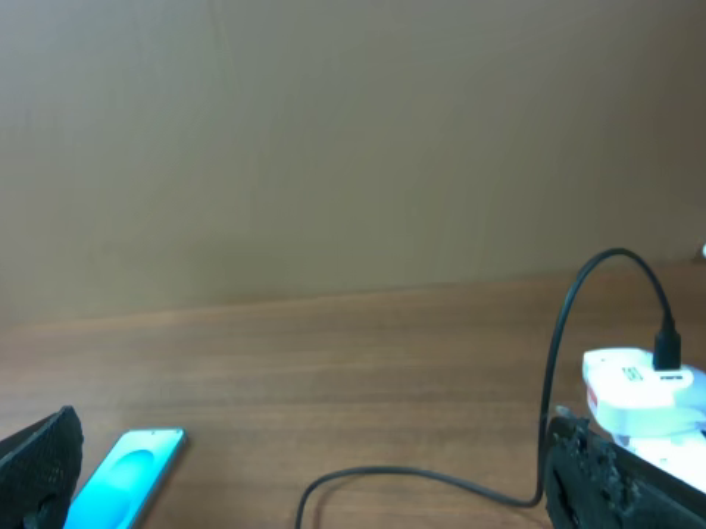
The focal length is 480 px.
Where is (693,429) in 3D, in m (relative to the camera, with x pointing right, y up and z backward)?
(0.220, -0.107, -0.327)

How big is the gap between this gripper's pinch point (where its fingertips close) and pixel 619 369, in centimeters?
32.3

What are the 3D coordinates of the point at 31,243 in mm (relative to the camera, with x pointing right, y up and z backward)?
(-496, 33, -694)

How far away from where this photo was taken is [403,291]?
0.650m

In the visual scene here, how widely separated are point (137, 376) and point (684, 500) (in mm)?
576

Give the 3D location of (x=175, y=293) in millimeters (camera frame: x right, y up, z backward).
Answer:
(-268, -43, -701)

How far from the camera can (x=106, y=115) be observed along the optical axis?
60.7 cm

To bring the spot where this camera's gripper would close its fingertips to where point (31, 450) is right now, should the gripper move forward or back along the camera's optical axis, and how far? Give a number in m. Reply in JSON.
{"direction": "back", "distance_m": 0.021}

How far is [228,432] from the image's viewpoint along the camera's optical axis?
430 millimetres

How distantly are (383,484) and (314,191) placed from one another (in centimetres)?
37.9

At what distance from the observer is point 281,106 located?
1.915 ft

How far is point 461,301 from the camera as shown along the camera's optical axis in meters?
0.600

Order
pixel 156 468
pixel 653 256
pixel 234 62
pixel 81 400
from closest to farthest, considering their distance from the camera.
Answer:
pixel 156 468 → pixel 81 400 → pixel 234 62 → pixel 653 256

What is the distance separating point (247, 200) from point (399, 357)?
0.294 meters

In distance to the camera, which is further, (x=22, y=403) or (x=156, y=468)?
(x=22, y=403)

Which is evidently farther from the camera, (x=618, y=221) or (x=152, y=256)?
(x=152, y=256)

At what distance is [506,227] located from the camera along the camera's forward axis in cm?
61.7

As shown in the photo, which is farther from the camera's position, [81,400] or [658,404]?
[81,400]

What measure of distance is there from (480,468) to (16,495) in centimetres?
34.0

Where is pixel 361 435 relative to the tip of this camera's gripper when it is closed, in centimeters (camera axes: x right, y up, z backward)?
(1.4, -11.0, -30.9)

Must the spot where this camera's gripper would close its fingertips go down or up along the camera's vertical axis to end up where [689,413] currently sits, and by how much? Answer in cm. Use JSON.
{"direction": "down", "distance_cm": 6.1}

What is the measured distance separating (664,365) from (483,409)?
0.136 meters

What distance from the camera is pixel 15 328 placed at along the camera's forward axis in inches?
29.41

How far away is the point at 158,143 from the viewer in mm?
615

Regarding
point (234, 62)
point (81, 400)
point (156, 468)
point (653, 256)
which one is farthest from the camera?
point (653, 256)

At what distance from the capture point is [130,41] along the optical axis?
1.867ft

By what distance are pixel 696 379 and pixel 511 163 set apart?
12.83 inches
